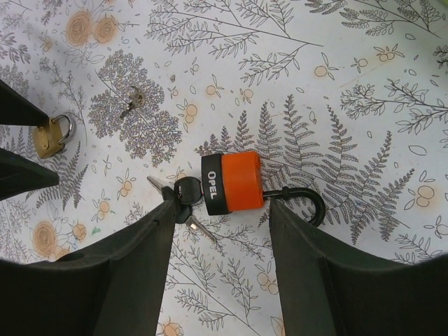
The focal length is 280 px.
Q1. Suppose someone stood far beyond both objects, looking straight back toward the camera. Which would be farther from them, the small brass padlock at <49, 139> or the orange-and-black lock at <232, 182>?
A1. The orange-and-black lock

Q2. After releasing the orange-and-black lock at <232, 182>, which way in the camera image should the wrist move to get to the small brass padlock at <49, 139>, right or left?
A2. Left

